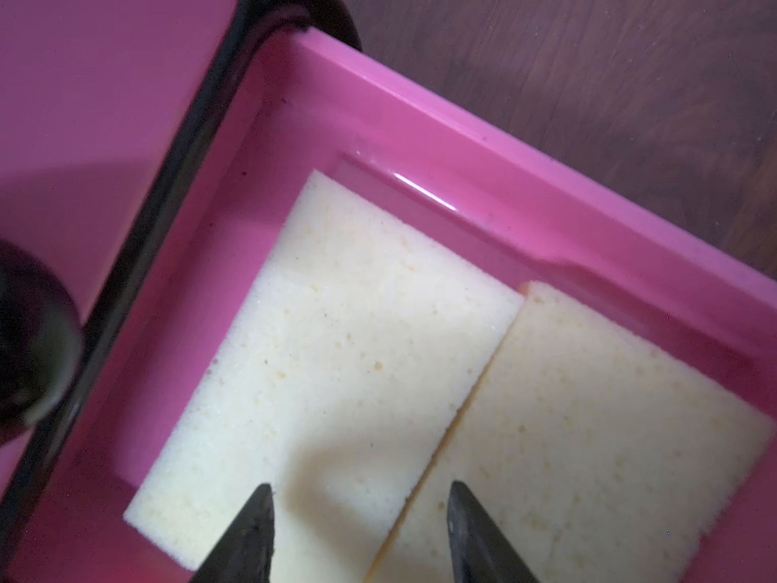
Operator: Which side of the fingers is the pink plastic drawer at (x=555, y=227) on, and how far over?
Robot: The arm's lateral step to align the jaws with the pink plastic drawer at (x=555, y=227) is 5.6 cm right.
Operator: Tell me the along-axis distance from the gripper's tips to the pink plastic drawer at (x=555, y=227).
Robot: Counting only the direction the gripper points, the pink plastic drawer at (x=555, y=227) is ahead of the jaw tips by 3.9 cm.
Operator: In the wrist-mounted camera's frame, is an up or a down shift needed to point at the pink plastic drawer at (x=555, y=227)?
Robot: As shown by the wrist cam, the gripper reaches the pink plastic drawer at (x=555, y=227) in aim by moving up.
